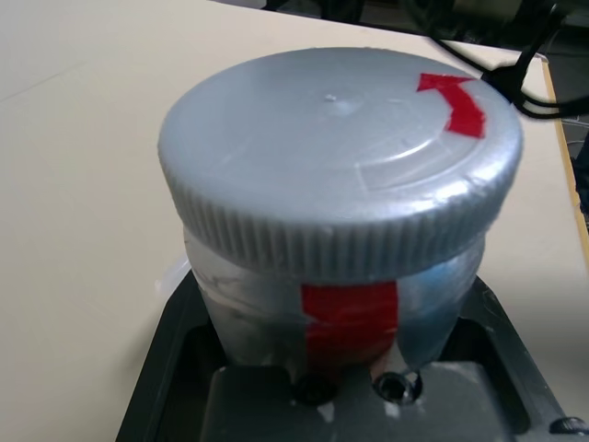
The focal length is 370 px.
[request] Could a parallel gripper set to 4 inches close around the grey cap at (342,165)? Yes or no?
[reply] yes
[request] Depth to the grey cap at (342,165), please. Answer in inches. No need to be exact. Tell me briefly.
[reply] The camera is separated from the grey cap at (342,165) by 2 inches.
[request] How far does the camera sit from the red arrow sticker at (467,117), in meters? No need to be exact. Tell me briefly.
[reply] The distance between the lens and the red arrow sticker at (467,117) is 0.06 meters.
